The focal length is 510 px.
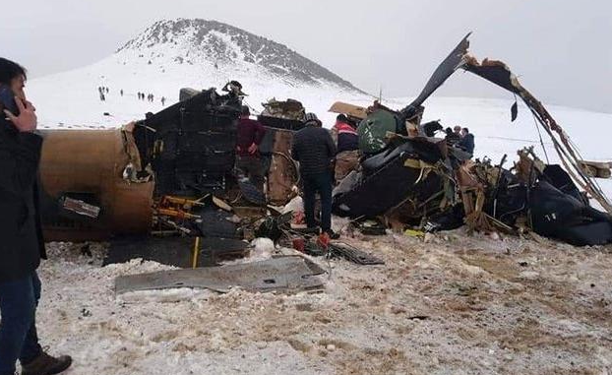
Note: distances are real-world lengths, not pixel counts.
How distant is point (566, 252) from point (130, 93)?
39.4 m

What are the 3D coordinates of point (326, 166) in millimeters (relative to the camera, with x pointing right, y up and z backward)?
(267, 275, -6729)

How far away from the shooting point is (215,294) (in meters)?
4.19

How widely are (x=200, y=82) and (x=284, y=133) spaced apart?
47.0 metres

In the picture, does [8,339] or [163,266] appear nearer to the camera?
[8,339]

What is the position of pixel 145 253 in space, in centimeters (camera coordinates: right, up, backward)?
(-162, -66, -507)

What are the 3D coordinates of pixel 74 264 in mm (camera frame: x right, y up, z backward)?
(-2264, -750, -4930)

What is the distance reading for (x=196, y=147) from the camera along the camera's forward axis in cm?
669

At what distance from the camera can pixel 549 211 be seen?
7.06 meters

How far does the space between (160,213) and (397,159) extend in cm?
331

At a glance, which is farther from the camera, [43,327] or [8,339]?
[43,327]

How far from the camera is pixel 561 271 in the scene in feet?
18.5

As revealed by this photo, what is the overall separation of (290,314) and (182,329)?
2.75ft

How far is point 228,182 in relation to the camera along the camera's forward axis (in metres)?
7.20

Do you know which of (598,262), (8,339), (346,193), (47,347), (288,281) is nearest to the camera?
(8,339)

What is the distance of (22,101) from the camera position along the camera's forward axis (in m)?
2.51

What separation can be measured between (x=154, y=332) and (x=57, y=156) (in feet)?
8.04

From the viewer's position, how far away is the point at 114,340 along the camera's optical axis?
11.2 ft

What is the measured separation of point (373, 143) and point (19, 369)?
612cm

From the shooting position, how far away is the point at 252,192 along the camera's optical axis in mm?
7312

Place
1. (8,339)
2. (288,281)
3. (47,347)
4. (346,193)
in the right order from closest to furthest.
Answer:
(8,339), (47,347), (288,281), (346,193)

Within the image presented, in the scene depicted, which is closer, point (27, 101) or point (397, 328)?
point (27, 101)

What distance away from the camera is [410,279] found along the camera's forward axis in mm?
5005
